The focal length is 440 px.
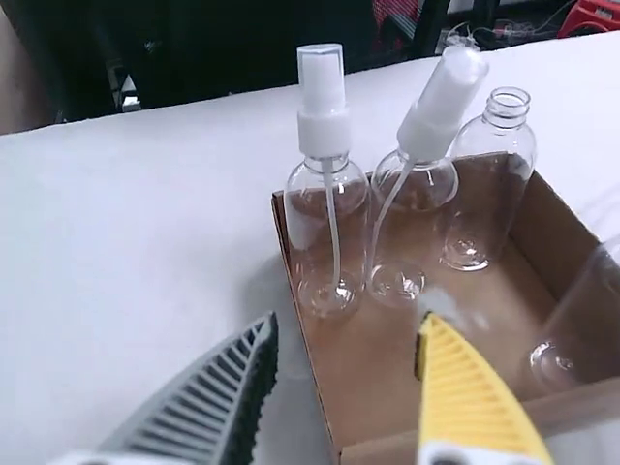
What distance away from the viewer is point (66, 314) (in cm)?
26.8

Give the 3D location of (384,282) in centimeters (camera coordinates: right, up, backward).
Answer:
(4.5, -3.0, -26.5)

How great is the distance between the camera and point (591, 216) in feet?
0.969

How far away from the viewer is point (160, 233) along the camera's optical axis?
1.019 ft

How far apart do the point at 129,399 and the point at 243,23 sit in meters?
0.454

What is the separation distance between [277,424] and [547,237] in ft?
0.607

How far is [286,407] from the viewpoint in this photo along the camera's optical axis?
0.220m

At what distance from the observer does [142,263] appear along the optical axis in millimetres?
292

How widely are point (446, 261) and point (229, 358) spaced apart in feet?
0.658

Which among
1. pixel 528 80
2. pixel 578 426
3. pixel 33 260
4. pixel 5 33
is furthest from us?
pixel 5 33

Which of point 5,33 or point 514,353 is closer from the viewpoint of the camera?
point 514,353

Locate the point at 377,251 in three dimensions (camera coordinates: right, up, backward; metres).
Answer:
(0.041, -0.011, -0.269)

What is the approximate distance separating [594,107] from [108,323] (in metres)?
0.418

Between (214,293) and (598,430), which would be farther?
(214,293)

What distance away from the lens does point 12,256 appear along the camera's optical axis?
30.7 cm

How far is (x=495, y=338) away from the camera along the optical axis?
9.41 inches

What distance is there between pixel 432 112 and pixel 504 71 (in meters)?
0.317

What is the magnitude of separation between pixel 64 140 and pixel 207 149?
143 mm

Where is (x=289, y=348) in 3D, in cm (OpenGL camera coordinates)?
(-1.2, -6.4, -24.2)

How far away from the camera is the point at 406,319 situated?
25.1 cm

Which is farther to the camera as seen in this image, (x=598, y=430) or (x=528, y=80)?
(x=528, y=80)

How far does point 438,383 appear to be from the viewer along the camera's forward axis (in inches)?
3.99

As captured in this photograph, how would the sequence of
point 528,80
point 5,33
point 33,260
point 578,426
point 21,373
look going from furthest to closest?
point 5,33
point 528,80
point 33,260
point 21,373
point 578,426
